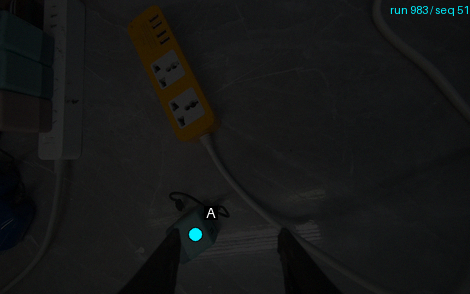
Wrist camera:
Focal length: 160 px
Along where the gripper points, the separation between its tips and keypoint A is 6cm.
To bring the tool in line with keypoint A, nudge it left.
